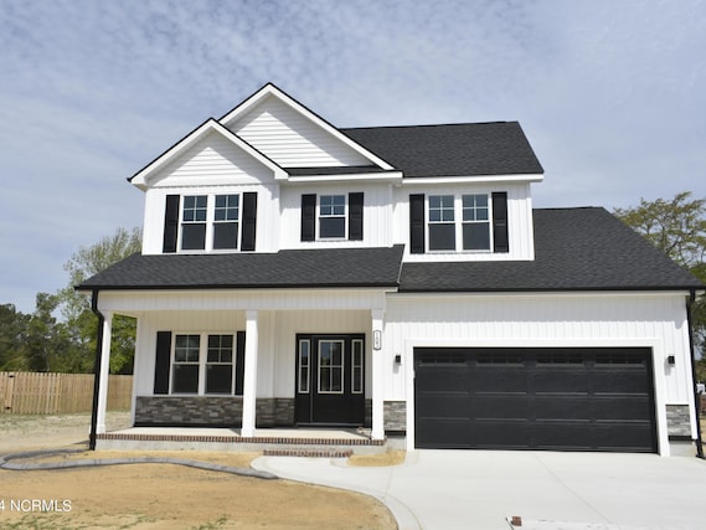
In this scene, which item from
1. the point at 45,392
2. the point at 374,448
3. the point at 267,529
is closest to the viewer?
the point at 267,529

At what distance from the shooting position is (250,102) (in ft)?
55.9

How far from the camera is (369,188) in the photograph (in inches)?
642

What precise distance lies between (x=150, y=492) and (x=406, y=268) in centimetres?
850

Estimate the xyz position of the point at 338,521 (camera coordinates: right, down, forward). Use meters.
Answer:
(-0.18, 3.13, 7.45)

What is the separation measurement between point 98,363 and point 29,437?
4812mm

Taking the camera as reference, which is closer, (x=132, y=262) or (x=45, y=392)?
(x=132, y=262)

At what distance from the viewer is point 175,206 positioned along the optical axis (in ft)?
53.5

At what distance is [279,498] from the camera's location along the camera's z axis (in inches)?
350

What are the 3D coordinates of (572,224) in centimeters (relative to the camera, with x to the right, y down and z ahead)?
(642, -120, 1785)

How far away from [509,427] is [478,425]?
0.69m

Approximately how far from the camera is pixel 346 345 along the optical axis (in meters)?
15.8

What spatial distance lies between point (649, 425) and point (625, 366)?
4.42 feet

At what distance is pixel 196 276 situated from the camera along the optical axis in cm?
1442

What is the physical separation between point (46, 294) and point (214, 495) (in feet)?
146

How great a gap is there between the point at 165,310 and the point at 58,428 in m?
7.79

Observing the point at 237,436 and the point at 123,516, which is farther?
the point at 237,436

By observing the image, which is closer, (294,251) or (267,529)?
(267,529)

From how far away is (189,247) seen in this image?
16.3 m

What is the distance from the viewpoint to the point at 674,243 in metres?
28.6

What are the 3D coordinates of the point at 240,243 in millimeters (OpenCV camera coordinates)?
(-2961, -554, 16084)

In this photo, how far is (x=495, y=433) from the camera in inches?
547

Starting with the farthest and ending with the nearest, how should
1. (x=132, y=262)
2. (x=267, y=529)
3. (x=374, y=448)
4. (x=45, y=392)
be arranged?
(x=45, y=392), (x=132, y=262), (x=374, y=448), (x=267, y=529)
